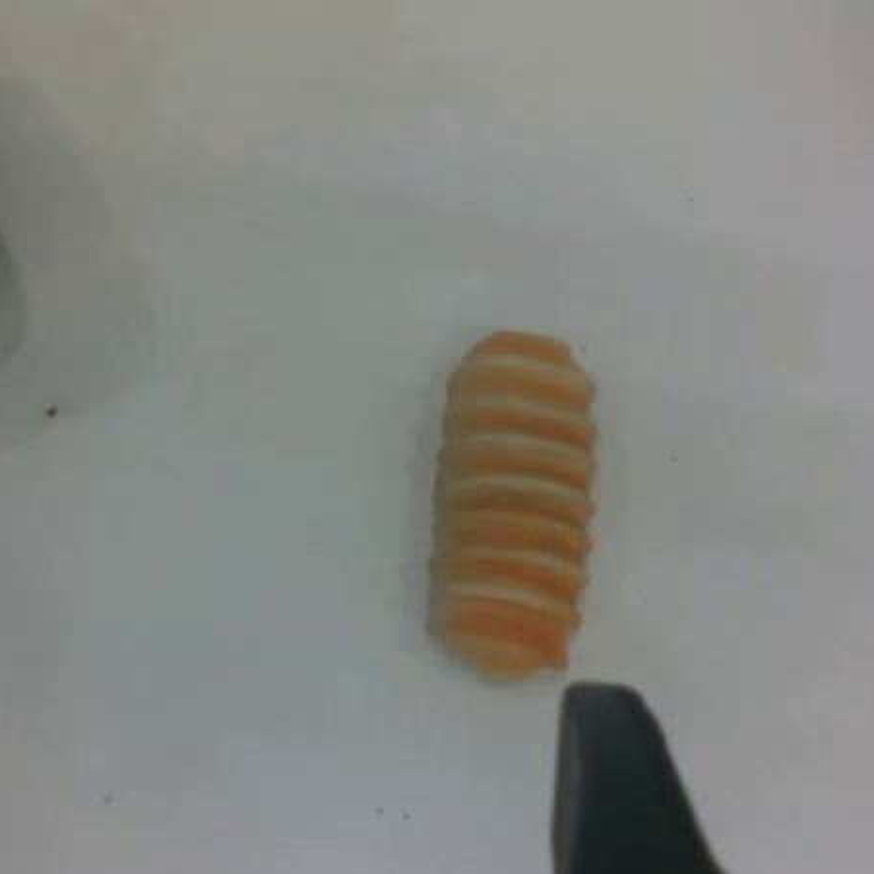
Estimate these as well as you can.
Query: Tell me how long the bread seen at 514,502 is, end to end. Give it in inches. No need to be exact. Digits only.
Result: 6
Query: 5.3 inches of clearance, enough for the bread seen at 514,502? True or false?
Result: true
